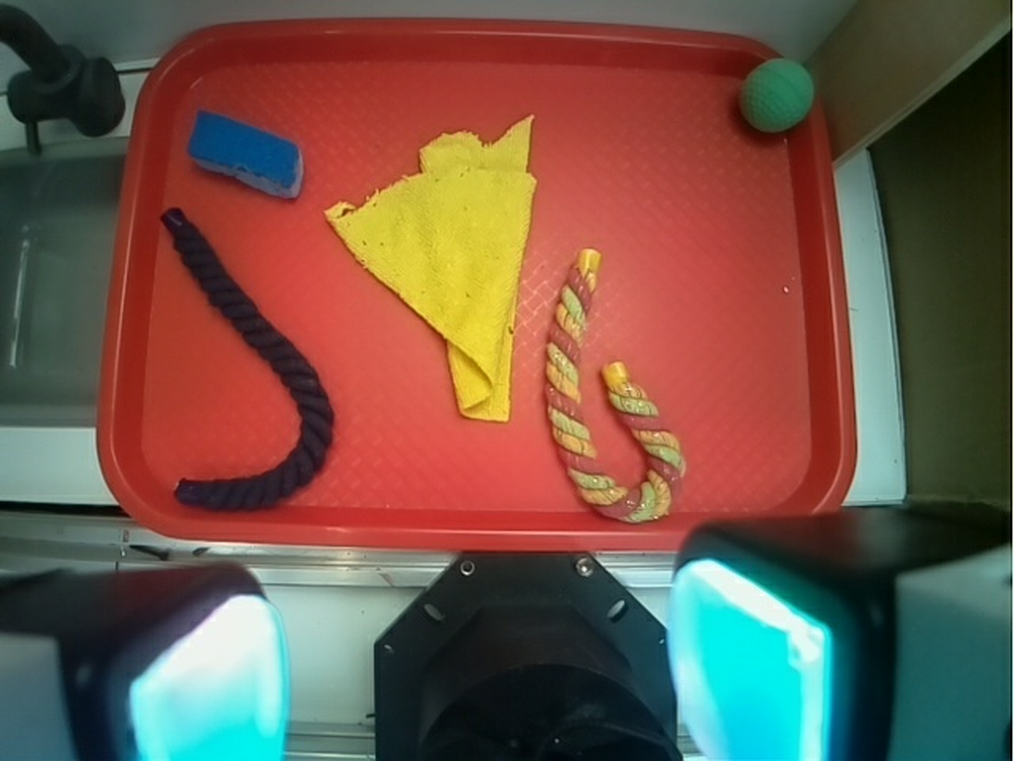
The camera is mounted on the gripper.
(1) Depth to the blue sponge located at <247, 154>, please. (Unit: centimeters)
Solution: 28.1
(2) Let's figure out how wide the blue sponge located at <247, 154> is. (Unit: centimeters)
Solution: 3.0
